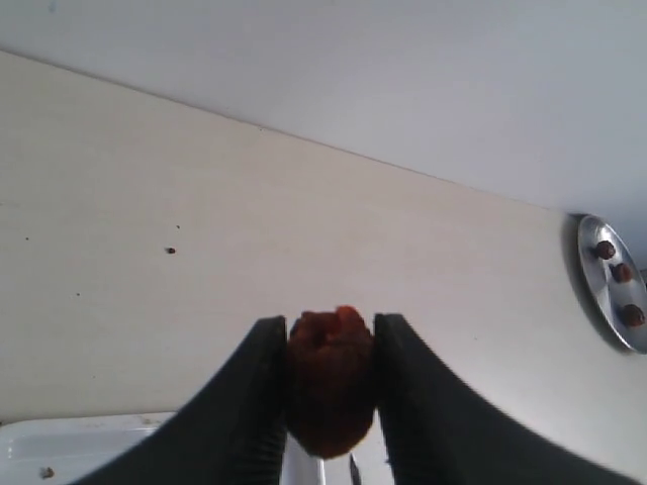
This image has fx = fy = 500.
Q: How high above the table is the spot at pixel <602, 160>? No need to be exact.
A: 113 millimeters
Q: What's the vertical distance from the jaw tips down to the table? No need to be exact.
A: 187 millimeters
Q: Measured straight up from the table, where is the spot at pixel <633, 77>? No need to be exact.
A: 200 millimeters
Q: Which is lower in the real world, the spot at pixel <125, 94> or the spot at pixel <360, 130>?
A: the spot at pixel <125, 94>
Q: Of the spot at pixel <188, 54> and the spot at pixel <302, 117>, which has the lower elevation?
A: the spot at pixel <302, 117>
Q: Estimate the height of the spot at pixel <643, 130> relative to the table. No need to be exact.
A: 167 millimeters
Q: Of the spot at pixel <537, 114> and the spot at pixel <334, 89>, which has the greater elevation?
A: the spot at pixel <537, 114>
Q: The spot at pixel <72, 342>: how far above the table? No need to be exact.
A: 0 millimeters
